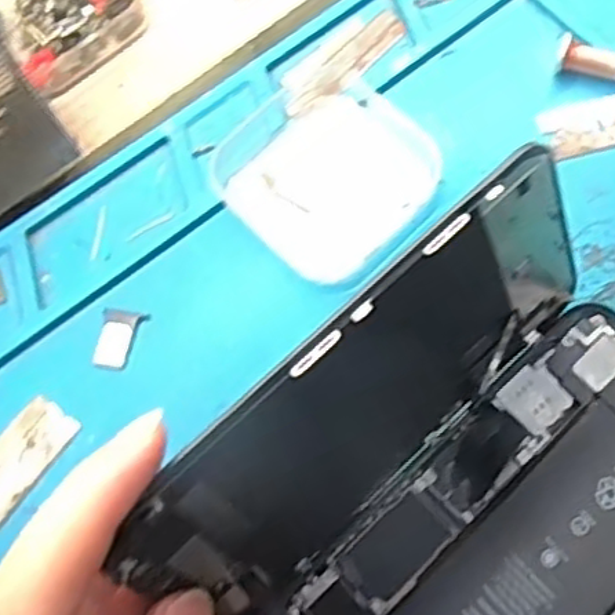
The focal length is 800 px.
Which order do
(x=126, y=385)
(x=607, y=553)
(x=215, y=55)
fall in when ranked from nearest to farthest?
(x=607, y=553) → (x=126, y=385) → (x=215, y=55)

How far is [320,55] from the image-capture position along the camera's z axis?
29.8cm

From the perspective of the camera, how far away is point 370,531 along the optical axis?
0.234 meters

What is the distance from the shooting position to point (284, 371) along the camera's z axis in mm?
185

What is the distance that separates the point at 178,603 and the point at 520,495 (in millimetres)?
100

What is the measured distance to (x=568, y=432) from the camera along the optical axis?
0.235 meters

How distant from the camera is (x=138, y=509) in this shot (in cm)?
17.8

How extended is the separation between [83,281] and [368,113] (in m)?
0.114

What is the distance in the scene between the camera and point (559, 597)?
0.218 m

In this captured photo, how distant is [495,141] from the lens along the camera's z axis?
276mm

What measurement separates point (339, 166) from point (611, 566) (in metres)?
0.155

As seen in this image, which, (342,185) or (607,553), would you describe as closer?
(607,553)

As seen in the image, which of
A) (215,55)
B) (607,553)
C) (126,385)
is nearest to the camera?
(607,553)

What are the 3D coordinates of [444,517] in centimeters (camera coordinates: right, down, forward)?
(4.0, 6.1, 23.0)

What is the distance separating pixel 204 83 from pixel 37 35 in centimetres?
6.5

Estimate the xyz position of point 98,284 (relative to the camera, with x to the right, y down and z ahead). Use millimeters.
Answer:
(-70, -8, 282)

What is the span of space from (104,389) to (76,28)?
0.462ft

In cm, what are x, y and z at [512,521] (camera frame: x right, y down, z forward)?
(5.9, 6.2, 22.8)

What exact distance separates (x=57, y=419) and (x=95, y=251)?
2.31 inches

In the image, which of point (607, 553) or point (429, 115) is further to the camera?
point (429, 115)

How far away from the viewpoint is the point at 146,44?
1.046 feet

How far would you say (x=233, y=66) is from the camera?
305 mm
